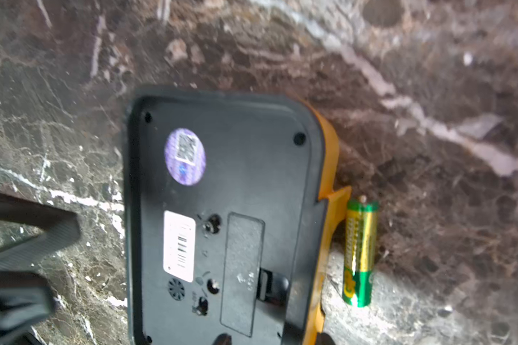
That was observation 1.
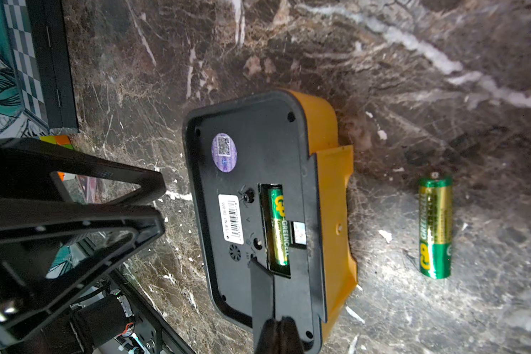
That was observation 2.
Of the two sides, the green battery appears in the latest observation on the right.
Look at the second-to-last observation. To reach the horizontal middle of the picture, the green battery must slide left.
